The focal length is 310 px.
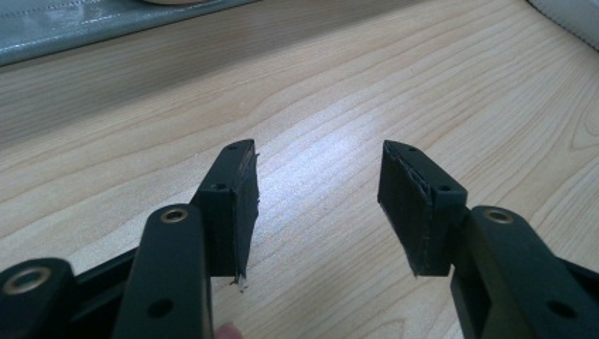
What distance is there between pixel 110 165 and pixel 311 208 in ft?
0.298

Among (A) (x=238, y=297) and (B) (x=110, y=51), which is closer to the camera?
(A) (x=238, y=297)

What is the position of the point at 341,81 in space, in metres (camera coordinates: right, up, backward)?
(0.026, 0.054, -0.187)

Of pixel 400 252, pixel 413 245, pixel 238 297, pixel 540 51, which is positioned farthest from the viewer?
pixel 540 51

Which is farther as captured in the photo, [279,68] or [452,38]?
[452,38]

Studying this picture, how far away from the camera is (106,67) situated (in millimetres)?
156

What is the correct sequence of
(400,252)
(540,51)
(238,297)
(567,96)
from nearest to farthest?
(238,297) → (400,252) → (567,96) → (540,51)

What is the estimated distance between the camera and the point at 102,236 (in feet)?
0.391

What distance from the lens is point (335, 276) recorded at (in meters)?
0.131

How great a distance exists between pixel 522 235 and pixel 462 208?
1.4 cm

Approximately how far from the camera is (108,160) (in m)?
0.134

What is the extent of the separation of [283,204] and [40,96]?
0.404 feet

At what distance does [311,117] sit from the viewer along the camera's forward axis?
0.554 feet

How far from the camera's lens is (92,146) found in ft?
0.444

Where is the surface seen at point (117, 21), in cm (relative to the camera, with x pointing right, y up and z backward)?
(-9.7, 8.0, -16.4)

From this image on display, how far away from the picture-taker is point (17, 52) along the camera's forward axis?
0.144 m

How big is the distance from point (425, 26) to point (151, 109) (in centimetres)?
20.7

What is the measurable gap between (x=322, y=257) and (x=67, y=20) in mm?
177

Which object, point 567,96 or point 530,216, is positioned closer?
point 530,216

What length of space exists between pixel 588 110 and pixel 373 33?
17.5 centimetres

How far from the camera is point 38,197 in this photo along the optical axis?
0.397ft

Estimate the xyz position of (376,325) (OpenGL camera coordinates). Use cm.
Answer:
(3.2, -6.5, -12.6)

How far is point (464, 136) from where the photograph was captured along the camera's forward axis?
188 millimetres
